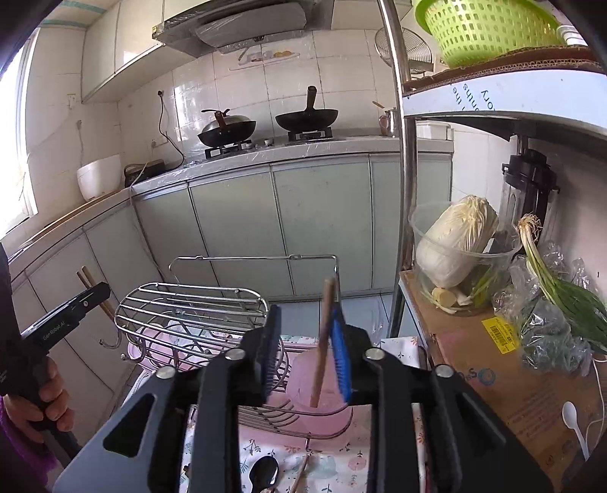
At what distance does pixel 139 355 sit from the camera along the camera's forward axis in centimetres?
21.0

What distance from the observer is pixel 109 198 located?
77.3cm

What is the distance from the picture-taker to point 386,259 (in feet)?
3.431

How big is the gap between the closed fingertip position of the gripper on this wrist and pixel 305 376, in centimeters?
8.1

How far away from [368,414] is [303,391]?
0.178 m

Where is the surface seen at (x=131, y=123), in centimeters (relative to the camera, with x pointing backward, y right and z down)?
(-121.7, -133.5, -97.1)

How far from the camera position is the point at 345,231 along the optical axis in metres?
0.992

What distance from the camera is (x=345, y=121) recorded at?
123.7 cm

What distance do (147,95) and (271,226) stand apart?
1.442m

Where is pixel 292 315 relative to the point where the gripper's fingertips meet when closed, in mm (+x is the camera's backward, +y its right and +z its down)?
(-1017, -63, 291)

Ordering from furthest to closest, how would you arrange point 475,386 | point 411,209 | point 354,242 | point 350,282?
point 350,282
point 354,242
point 411,209
point 475,386

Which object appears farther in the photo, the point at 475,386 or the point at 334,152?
the point at 334,152

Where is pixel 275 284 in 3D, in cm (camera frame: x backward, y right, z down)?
(-114.9, -14.6, 16.8)

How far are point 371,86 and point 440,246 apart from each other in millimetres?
1260

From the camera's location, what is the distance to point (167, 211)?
0.981 m

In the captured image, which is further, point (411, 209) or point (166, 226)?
point (166, 226)

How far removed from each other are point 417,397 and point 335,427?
186 mm

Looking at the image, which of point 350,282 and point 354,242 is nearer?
point 354,242

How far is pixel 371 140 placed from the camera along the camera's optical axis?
0.793 m

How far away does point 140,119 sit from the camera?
1.209m

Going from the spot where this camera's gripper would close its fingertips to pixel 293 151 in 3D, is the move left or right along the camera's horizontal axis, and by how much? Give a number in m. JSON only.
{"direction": "left", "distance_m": 0.044}

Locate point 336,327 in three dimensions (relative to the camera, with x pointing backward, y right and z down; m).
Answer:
(-0.101, 0.014, 0.035)

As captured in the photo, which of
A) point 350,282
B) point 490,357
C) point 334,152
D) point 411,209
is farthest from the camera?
point 350,282

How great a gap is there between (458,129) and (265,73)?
1.121 meters

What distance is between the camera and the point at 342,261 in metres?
1.066

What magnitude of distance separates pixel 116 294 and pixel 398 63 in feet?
4.220

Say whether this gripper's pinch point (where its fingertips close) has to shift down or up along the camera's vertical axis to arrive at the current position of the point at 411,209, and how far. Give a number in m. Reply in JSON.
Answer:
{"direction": "up", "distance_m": 0.123}
